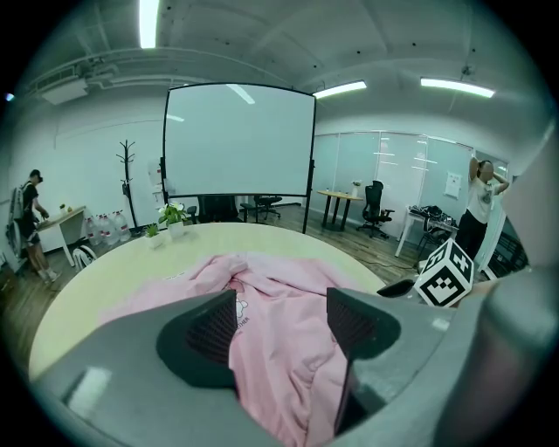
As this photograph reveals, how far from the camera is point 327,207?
270.7cm

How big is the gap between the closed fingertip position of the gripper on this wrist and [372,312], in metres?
0.072

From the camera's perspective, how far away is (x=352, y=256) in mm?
1813

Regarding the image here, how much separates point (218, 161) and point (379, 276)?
2.111 metres

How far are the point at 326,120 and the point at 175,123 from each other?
4072 mm

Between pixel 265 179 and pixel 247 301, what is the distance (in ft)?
3.114

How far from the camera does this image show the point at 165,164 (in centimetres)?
77.0

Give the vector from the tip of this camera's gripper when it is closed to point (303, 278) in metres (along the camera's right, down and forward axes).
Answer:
(0.047, 0.078, 0.201)

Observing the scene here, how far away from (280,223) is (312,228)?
26.68 inches

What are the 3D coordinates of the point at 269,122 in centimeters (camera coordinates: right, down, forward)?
(-8.9, -78.9, 85.5)

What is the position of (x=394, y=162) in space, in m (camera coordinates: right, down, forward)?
(2.504, -1.399, 2.225)

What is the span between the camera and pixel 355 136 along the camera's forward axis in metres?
2.751

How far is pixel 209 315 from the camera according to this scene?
2.19 inches

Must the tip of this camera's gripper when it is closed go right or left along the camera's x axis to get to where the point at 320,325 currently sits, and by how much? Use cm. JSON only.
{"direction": "right", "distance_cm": 6.0}

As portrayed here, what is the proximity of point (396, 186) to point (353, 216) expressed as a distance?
4.205ft

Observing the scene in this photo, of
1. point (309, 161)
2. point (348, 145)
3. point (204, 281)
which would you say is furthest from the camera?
point (348, 145)

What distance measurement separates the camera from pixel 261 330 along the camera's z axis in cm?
18.7

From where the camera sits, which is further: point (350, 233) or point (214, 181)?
point (350, 233)

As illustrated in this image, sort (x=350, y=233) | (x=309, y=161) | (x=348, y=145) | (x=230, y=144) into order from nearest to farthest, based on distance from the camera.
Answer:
(x=230, y=144) → (x=309, y=161) → (x=350, y=233) → (x=348, y=145)

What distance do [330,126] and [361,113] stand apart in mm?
932

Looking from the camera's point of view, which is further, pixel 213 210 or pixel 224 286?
pixel 213 210

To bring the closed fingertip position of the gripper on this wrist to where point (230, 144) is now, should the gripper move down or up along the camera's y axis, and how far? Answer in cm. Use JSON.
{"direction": "up", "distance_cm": 66.0}

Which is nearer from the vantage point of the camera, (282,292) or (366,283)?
(282,292)

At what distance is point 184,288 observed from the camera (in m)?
0.251

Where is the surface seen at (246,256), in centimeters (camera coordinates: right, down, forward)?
(-10.0, 8.9, 37.2)

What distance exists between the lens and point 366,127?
2.479 meters

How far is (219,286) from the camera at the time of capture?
0.795 feet
